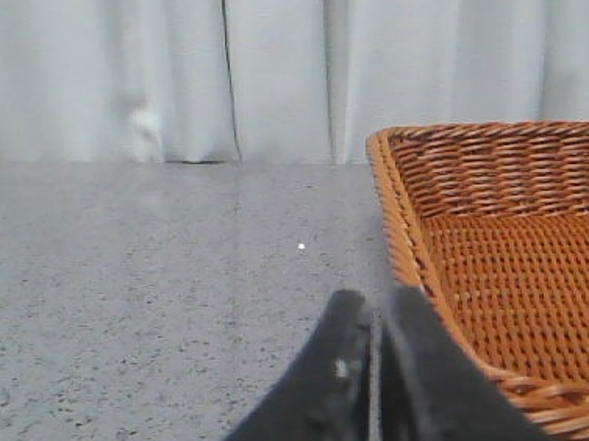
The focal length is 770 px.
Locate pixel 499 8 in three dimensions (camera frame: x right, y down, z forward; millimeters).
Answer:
(167, -173, 610)

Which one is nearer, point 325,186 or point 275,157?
point 325,186

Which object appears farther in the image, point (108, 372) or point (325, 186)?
point (325, 186)

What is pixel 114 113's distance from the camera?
2.196 ft

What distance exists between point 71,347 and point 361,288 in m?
0.148

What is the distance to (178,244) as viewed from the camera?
494mm

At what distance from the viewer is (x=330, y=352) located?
9.0 cm

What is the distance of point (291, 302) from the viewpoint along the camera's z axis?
412 millimetres

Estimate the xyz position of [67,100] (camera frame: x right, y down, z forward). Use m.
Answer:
(-0.190, -0.102, 0.668)

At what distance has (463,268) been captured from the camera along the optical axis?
1.354 feet

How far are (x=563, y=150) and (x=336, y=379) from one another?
0.448 metres

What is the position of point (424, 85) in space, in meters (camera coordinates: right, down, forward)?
(0.109, -0.114, 0.635)

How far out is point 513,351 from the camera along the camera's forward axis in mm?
329

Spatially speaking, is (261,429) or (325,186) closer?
(261,429)

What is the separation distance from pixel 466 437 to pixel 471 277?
33.9 cm

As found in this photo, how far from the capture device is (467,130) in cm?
49.5

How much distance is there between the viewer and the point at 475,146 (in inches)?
19.44

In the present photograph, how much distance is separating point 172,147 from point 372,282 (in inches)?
11.74

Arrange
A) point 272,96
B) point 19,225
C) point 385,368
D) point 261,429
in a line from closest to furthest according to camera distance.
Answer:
point 261,429 < point 385,368 < point 19,225 < point 272,96

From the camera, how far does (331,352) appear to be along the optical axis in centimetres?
9.0

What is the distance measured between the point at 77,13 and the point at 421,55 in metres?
0.282

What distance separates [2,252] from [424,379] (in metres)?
0.448

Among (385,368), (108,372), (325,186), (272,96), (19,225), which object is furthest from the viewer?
(272,96)
